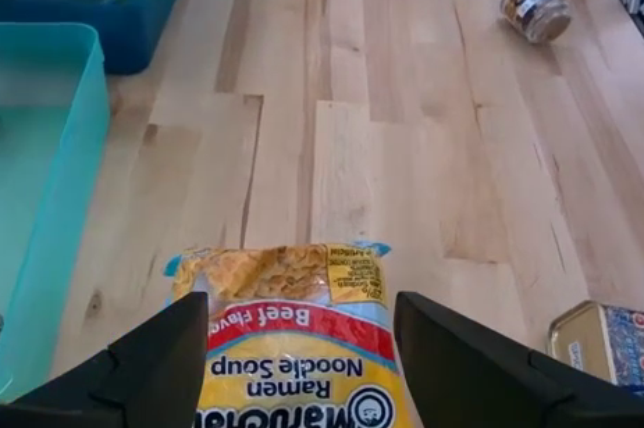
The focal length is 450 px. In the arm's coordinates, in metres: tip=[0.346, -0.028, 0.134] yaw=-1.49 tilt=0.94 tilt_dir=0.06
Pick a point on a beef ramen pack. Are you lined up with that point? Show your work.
Beef ramen pack: at (294, 380)
Going straight down, the gripper lands at: (281, 408)
Offset right in the image ≈ 0.006 m
Offset up in the image ≈ 0.011 m
Image right, in the arm's axes = (cos(yaw), sin(yaw)) = (cos(-1.49), sin(-1.49)) = (0.081, -0.997)
Image up, in the arm's axes = (-sin(yaw), cos(yaw)) = (0.997, 0.081)
Move = offset right * image right + offset up * image up = 0.006 * (0.081, -0.997) + 0.011 * (0.997, 0.081) = (0.011, -0.005) m
New position = tip + move = (0.346, -0.028) + (0.011, -0.005) = (0.357, -0.033) m
Distance to move = sqrt(0.011^2 + (-0.005)^2) = 0.012 m
Lined up (within 0.02 m)? 0.012 < 0.02, so yes
